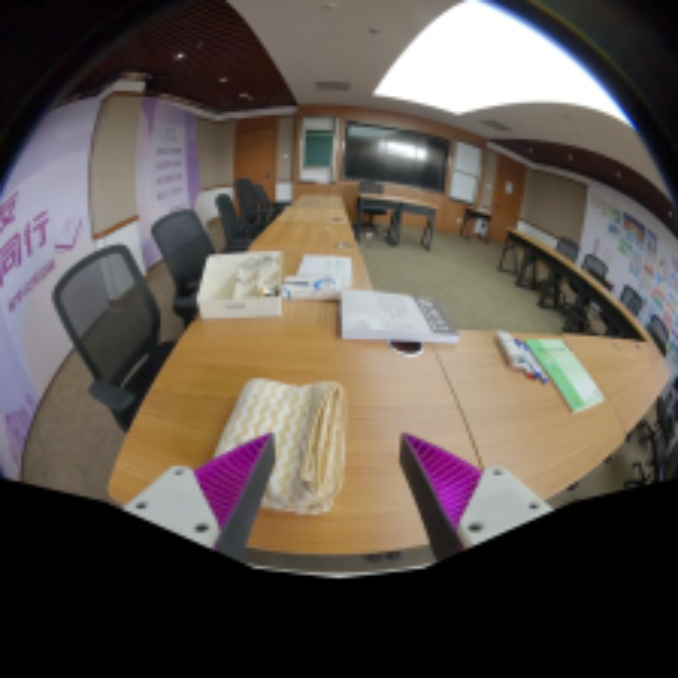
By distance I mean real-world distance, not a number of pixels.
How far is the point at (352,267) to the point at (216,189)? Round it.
I'd say 214 inches.
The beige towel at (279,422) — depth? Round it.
It's 13 inches away.
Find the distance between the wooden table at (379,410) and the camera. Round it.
Estimated at 17 inches.
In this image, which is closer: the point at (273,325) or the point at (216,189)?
It looks like the point at (273,325) is nearer.
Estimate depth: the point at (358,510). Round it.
11 inches or so.
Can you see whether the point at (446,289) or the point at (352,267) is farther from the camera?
The point at (446,289) lies farther out.
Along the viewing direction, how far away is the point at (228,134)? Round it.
The point at (228,134) sits about 156 inches away.
